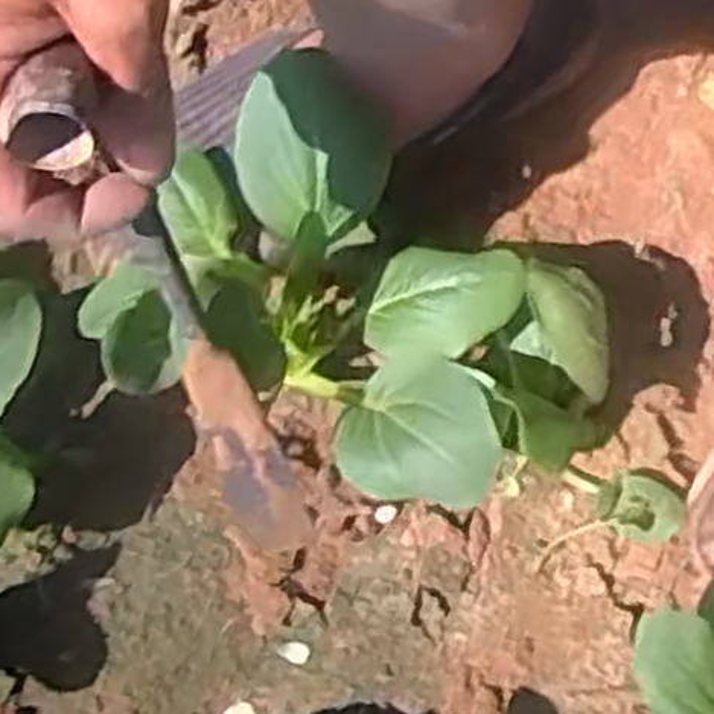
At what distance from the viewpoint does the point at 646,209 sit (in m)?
0.54

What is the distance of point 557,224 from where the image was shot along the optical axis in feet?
1.76

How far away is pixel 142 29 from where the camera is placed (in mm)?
305

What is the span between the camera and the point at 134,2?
301 millimetres

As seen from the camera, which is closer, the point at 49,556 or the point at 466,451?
the point at 466,451

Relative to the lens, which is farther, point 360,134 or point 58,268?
point 58,268

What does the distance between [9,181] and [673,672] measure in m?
0.27

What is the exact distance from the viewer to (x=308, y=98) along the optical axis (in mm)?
455

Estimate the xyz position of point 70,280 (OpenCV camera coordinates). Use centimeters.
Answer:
(-12.7, -3.5, 54.8)

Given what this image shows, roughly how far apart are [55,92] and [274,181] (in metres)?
0.17

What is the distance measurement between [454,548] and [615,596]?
0.229 feet

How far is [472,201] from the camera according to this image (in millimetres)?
545

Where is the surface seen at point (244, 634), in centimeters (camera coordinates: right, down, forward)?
(-4.5, 11.1, 51.0)

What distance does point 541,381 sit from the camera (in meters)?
0.48

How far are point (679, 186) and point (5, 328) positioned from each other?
299 millimetres

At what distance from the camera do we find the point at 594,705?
0.50 m

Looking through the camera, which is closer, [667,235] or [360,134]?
[360,134]

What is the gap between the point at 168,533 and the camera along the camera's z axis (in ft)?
1.71

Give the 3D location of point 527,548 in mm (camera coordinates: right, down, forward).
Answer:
(72, 80, 512)

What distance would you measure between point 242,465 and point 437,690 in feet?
0.46

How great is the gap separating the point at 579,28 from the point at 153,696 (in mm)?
349
